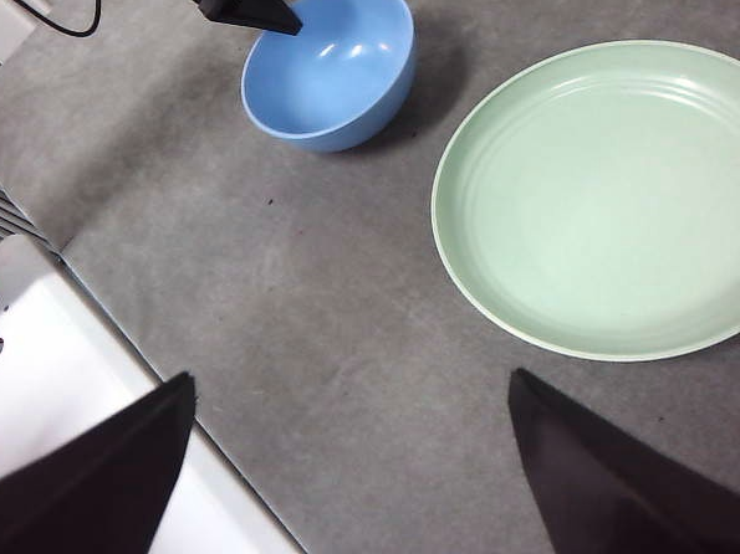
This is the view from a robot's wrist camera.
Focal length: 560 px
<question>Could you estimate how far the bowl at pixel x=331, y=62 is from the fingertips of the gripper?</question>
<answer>From the fingertips, the distance to the bowl at pixel x=331, y=62 comes to 38.4 cm.</answer>
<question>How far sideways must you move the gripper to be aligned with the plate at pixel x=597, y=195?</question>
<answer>To be in line with the plate at pixel x=597, y=195, the fingertips should slide 14.6 cm to the right.</answer>
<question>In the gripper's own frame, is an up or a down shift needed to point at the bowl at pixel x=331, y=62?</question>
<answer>In the end effector's frame, the vertical direction toward the bowl at pixel x=331, y=62 is up.</answer>
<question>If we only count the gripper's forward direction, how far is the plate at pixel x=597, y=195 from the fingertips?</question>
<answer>Ignoring sideways offset, the plate at pixel x=597, y=195 is ahead of the fingertips along the approach axis by 22.2 cm.</answer>
